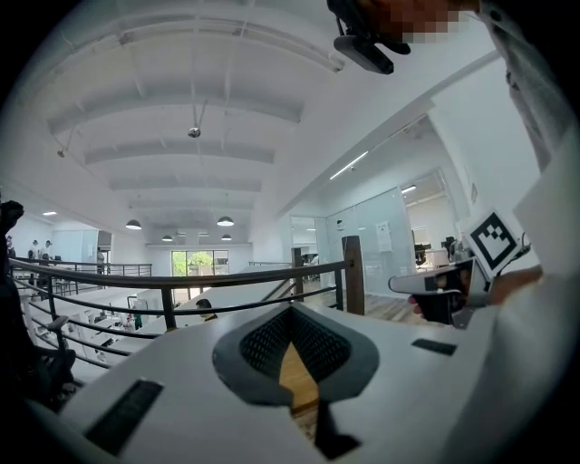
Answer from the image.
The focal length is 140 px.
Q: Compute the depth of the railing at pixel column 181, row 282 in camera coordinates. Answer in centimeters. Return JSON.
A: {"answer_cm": 72.6}
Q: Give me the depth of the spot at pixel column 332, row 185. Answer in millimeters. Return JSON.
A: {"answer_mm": 4423}
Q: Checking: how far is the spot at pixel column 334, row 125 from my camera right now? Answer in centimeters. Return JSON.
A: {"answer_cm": 149.3}
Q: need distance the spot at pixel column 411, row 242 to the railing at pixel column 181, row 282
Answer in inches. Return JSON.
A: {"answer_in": 147.0}
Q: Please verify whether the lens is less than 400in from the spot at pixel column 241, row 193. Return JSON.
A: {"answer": true}
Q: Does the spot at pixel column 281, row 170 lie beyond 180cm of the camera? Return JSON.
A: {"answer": true}
